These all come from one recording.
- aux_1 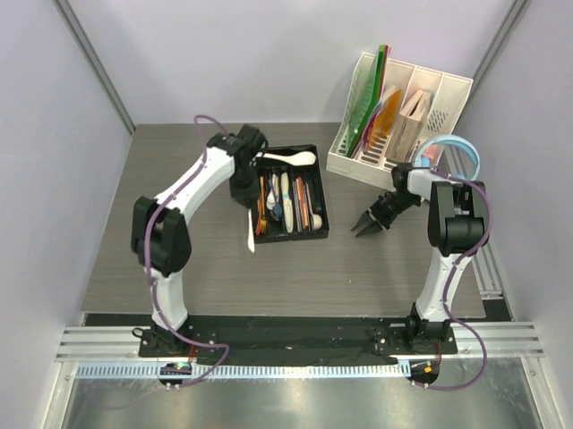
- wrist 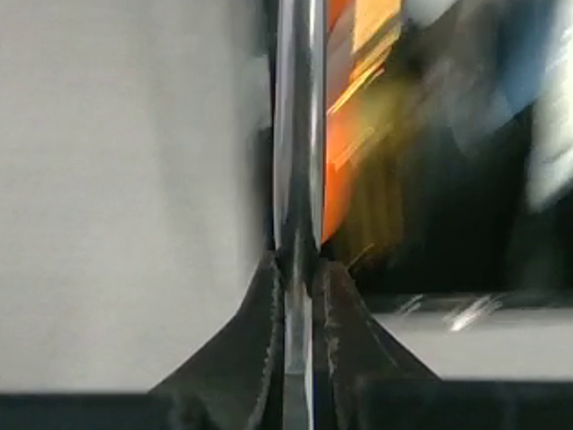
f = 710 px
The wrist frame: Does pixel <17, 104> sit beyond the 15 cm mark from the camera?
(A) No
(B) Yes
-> B
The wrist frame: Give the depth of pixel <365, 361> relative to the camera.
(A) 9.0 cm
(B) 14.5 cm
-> A
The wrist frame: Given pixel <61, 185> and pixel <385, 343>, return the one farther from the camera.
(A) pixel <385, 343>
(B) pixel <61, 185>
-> B
